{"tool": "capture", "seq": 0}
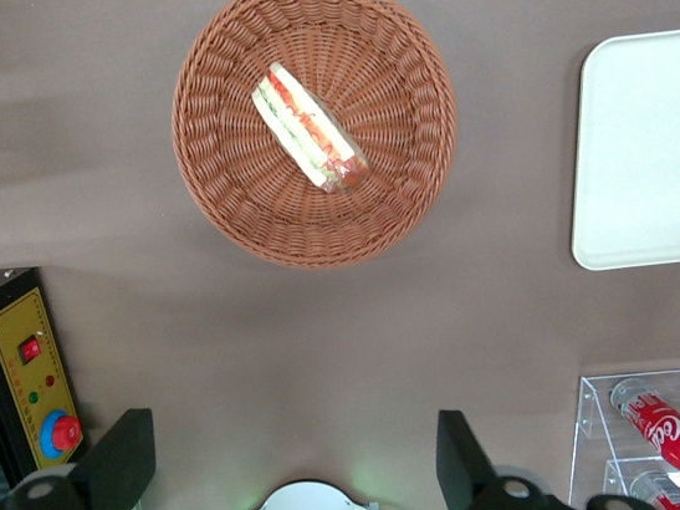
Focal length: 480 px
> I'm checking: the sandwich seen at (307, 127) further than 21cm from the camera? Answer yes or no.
yes
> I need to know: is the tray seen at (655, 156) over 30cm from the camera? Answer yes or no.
yes
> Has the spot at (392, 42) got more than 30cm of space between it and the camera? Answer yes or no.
yes
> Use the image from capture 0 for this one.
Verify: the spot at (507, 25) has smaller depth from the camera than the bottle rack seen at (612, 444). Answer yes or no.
yes
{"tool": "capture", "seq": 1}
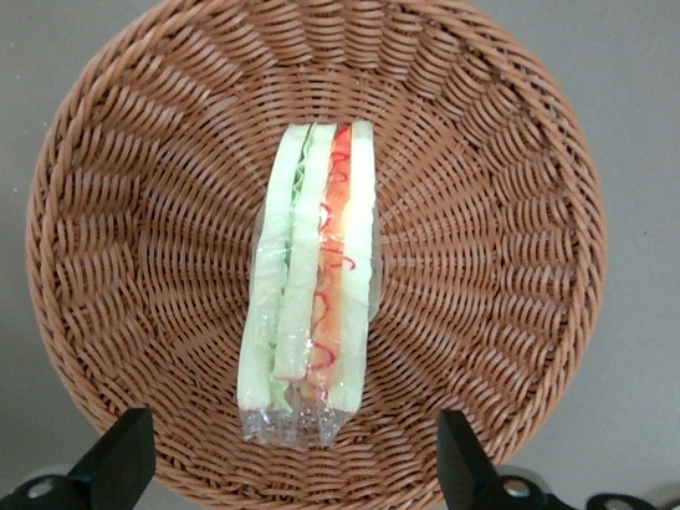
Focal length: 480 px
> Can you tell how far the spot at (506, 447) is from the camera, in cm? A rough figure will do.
26cm
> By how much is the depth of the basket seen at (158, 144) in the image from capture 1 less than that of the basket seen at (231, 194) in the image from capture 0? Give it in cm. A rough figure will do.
28cm
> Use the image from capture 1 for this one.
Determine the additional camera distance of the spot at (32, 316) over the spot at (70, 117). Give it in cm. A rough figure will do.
7cm
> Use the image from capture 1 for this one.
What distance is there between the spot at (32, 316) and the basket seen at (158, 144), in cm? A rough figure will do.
14cm
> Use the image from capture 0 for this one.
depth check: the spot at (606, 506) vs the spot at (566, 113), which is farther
the spot at (566, 113)
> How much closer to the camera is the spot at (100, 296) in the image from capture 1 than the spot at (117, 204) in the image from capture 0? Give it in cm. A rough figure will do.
31cm
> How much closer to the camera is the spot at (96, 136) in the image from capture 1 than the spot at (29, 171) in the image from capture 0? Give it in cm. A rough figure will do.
32cm
